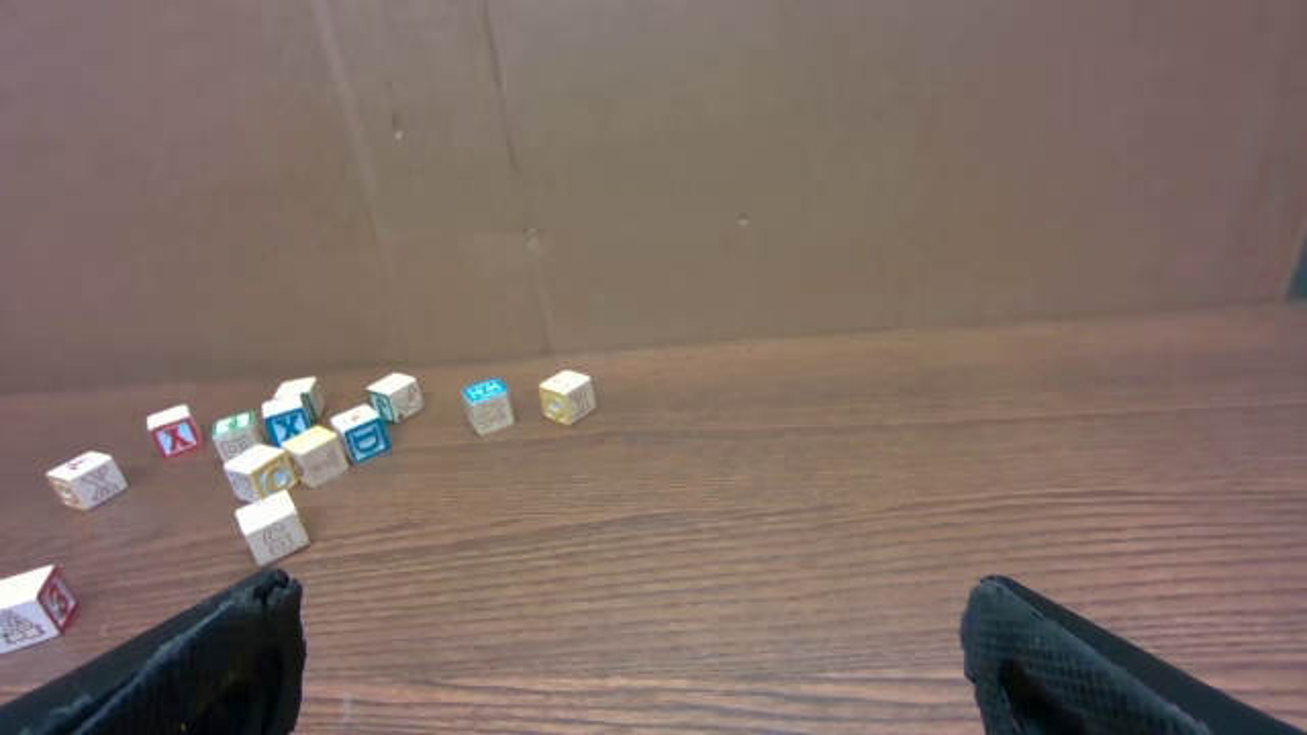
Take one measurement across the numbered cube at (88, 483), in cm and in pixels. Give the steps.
Actual size ≈ 3.6 cm
Edge pixels: (76, 459), (98, 503)
Size in pixels = √((98 − 76)² + (503 − 459)²) = 49 px
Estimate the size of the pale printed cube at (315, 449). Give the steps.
Actual size ≈ 3.7 cm
Edge pixels: (307, 433), (329, 478)
Size in pixels = √((329 − 307)² + (478 − 433)²) = 50 px
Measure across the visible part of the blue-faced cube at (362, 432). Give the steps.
Actual size ≈ 3.9 cm
Edge pixels: (351, 410), (374, 456)
Size in pixels = √((374 − 351)² + (456 − 410)²) = 51 px
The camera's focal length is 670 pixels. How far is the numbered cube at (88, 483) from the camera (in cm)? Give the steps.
Depth = focal length × actual size ÷ size in pixels = 670 × 3.6 ÷ 49 = 49.2 cm
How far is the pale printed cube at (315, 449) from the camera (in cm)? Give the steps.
Depth = focal length × actual size ÷ size in pixels = 670 × 3.7 ÷ 50 = 49.6 cm
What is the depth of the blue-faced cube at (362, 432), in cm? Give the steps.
Depth = focal length × actual size ÷ size in pixels = 670 × 3.9 ÷ 51 = 51.2 cm
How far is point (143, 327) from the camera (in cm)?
70.4
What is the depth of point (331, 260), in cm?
63.8
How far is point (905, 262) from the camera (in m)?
0.580
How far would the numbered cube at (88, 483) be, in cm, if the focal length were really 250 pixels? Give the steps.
Depth = focal length × actual size ÷ size in pixels = 250 × 3.6 ÷ 49 = 18.4 cm
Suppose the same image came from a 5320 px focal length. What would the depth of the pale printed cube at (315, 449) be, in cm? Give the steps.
Depth = focal length × actual size ÷ size in pixels = 5320 × 3.7 ÷ 50 = 393.7 cm
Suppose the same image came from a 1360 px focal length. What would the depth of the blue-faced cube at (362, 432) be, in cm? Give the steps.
Depth = focal length × actual size ÷ size in pixels = 1360 × 3.9 ÷ 51 = 104.0 cm
